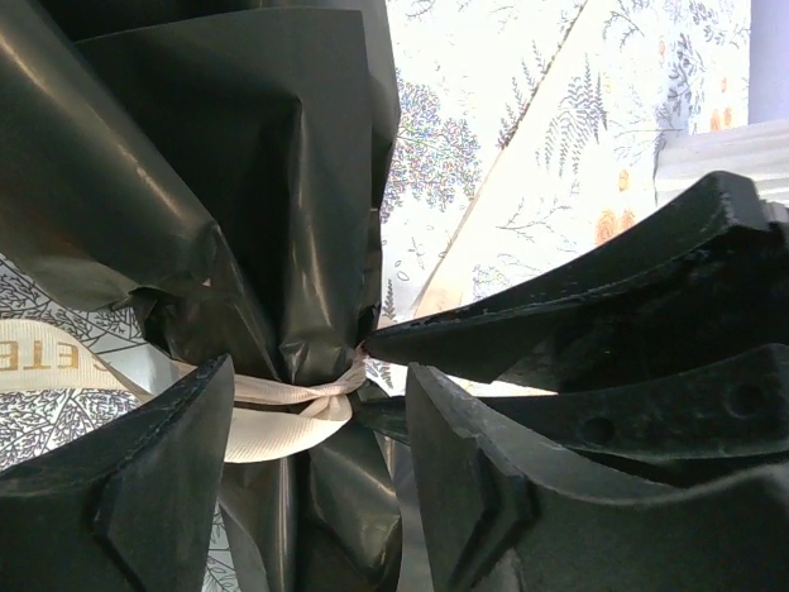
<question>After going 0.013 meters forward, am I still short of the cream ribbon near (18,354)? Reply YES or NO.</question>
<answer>YES</answer>
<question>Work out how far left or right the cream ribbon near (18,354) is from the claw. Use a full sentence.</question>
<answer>I need to move sideways to line up with the cream ribbon near (18,354), and the move is 4.2 inches to the left.</answer>
